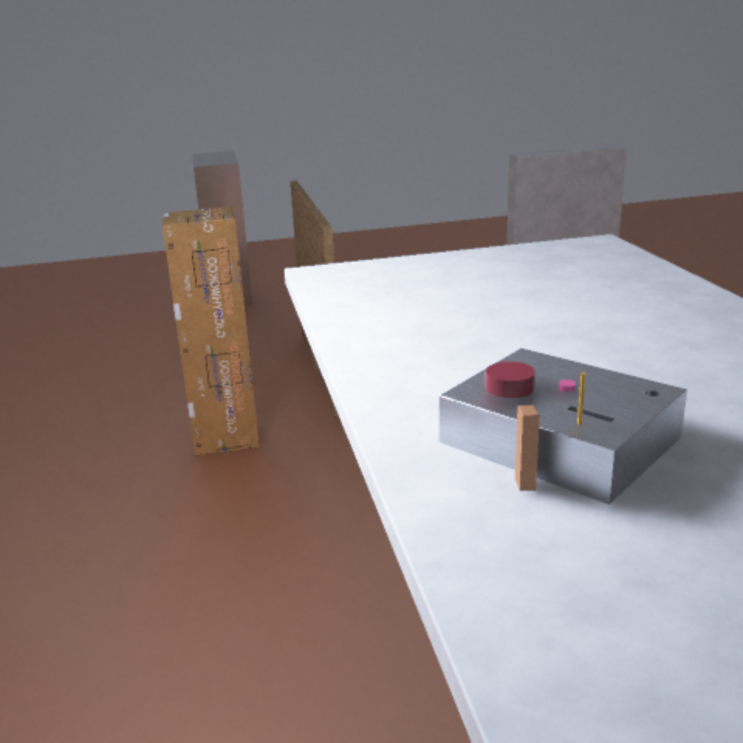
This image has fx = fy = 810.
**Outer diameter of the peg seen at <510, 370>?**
roughly 0.050 m

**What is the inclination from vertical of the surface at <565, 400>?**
roughly 88°

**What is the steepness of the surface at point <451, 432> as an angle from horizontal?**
roughly 90°

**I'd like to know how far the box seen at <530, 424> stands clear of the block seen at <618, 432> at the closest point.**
roughly 0.005 m

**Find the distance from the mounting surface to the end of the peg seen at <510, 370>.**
roughly 0.019 m

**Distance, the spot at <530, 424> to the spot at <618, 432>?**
roughly 0.084 m

